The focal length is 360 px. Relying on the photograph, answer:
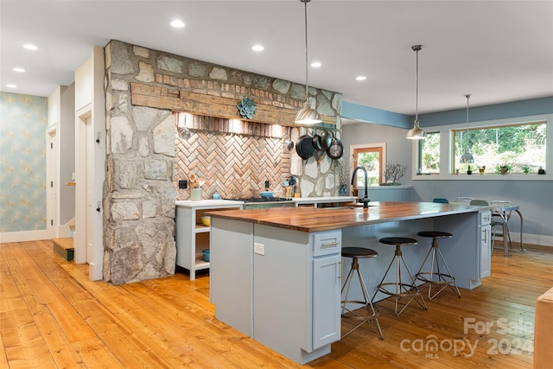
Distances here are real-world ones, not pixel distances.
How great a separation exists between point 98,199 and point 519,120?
7175 mm

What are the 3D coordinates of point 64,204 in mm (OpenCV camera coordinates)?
(-3537, 331, 6059)

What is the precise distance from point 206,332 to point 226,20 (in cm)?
271

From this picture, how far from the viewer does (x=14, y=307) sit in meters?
3.21

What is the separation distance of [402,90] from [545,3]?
2974mm

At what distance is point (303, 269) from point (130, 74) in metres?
3.08

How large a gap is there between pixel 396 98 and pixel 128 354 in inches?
235

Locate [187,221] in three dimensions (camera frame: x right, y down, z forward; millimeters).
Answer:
(-1013, 425, 4156)

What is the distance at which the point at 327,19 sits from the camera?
3350 mm

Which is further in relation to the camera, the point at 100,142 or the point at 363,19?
the point at 100,142

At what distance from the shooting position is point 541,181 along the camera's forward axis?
6.52m

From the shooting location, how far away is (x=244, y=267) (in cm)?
262

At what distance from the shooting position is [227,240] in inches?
109

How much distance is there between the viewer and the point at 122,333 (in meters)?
2.68

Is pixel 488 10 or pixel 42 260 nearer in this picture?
pixel 488 10

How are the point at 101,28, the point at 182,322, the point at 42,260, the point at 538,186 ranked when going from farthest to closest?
the point at 538,186 > the point at 42,260 > the point at 101,28 > the point at 182,322

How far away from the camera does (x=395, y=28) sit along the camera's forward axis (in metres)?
3.58

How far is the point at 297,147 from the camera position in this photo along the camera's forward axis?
18.7 feet

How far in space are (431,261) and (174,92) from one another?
11.6 ft

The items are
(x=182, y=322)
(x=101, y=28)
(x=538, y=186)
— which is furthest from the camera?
(x=538, y=186)

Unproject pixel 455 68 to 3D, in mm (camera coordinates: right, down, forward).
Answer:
(2392, -1545, 4848)

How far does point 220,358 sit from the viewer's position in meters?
2.30

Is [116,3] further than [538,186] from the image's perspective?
No
